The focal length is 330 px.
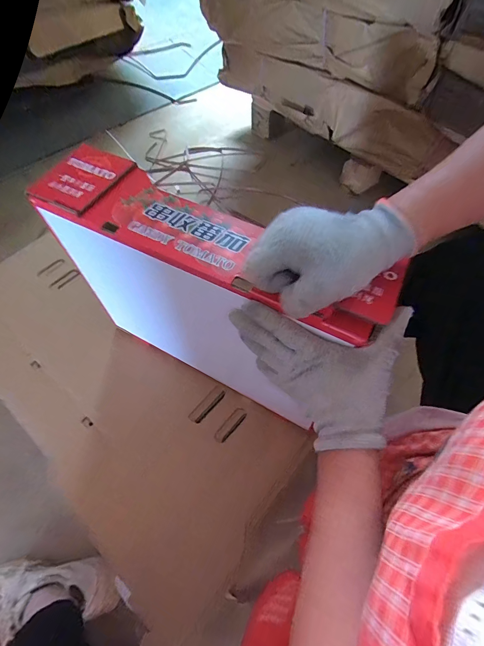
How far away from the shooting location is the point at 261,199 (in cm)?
109.0

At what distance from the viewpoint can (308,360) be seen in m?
0.281

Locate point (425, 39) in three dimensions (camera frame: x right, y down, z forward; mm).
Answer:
(408, -630, 740)

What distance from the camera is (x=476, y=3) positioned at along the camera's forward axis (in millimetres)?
605

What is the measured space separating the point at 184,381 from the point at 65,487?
0.225 meters

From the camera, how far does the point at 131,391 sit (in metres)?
0.554

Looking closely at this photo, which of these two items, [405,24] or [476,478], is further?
[405,24]

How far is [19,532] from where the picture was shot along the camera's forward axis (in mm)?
643

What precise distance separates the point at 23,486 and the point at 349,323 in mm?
778

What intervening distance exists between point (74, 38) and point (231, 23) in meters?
0.539

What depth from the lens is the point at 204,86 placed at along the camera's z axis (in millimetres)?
1382

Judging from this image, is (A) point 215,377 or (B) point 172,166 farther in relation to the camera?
(B) point 172,166

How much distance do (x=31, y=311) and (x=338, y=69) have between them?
97.1 cm

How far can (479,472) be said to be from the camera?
16.8 cm

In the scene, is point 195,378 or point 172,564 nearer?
point 172,564

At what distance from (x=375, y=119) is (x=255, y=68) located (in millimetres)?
413

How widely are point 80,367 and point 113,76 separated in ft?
3.870

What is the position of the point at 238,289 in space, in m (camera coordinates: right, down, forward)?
(-0.004, -0.030, 0.303)

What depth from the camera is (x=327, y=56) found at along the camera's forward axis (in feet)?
2.871

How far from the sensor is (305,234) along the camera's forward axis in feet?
0.790

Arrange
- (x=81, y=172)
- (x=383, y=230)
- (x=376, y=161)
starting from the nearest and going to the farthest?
(x=383, y=230), (x=81, y=172), (x=376, y=161)

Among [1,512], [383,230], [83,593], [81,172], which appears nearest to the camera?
[383,230]

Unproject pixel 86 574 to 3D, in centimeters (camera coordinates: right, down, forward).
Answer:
(-25.0, 40.4, 53.5)
